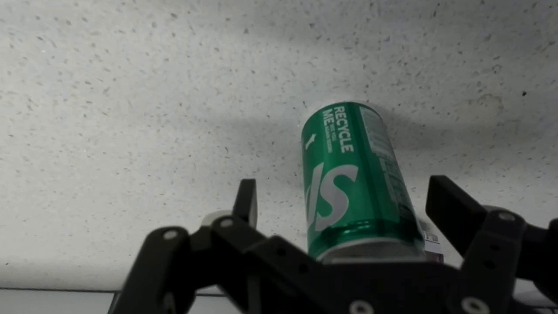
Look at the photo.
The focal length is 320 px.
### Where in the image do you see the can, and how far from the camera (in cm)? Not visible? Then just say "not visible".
(x=348, y=165), 16.6 centimetres

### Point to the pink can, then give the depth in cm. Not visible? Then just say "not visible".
not visible

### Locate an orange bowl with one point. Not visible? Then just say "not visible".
not visible

